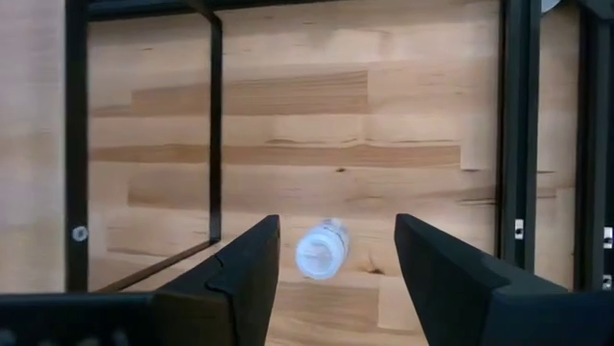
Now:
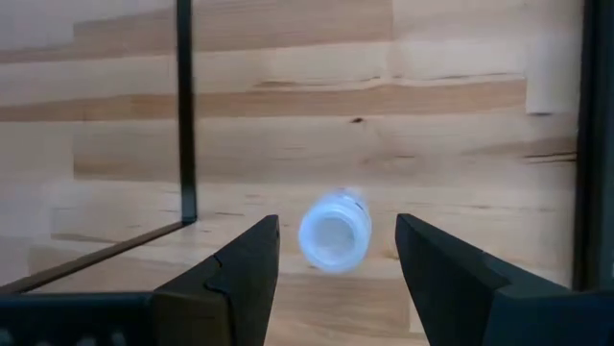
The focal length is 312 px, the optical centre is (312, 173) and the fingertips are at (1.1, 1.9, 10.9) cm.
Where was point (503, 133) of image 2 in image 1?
[444, 182]
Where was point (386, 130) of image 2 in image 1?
[361, 177]
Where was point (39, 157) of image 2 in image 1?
[102, 188]
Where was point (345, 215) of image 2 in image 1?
[331, 239]
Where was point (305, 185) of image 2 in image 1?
[302, 215]
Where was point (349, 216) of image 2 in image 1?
[330, 242]
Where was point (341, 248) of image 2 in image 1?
[324, 263]
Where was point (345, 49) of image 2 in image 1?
[333, 118]
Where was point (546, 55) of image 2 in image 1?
[473, 128]
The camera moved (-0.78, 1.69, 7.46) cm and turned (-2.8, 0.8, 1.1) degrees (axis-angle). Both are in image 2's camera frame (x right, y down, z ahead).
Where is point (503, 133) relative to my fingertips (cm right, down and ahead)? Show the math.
In image 1: (444, 182)
Lens distortion: small
Without the rotation = (444, 182) rotated by (2.8, -0.8, -1.1) degrees = (439, 164)
Disparity in x = 439 - 503 = -64 px
Pixels from centre = 439 - 312 = 127 px
Depth = (focal length * move right - pixels from centre * move ahead) / disparity = (312 * (-0.78) - 127 * 7.46) / (-64) = (-243.36 - 947.42) / (-64) = -1190.78 / (-64) = 18.6 cm
Right of the camera ~ 11.5 cm
Down from the camera ~ -2.5 cm
From the fingertips = (right, down, depth) - fingertips = (11.5, -2.5, 18.6) - (1.1, 1.9, 10.9) = (10.4, -4.4, 7.7) cm
Would closing now pinch that exact spot? no
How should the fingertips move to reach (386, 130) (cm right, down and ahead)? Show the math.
In image 1: (361, 177)
Lens distortion: small
Without the rotation = (361, 177) rotated by (2.8, -0.8, -1.1) degrees = (356, 161)
Disparity in y = 161 - 130 = 31 px
Pixels from centre = 161 - 173 = -12 px
Depth = (focal length * move down - pixels from centre * move ahead) / disparity = (312 * 1.69 - (-12) * 7.46) / 31 = (527.28 - (-89.52)) / 31 = 616.8 / 31 = 19.9 cm
Right of the camera = (x - centre x) * depth / focal length = (386 - 312) * 19.9 / 312 = 4.7 cm
Down from the camera = (y - centre y) * depth / focal length = (130 - 173) * 19.9 / 312 = -2.7 cm
From the fingertips = (right, down, depth) - fingertips = (4.7, -2.7, 19.9) - (1.1, 1.9, 10.9) = (3.6, -4.6, 9.0) cm
Would closing now pinch that exact spot? no
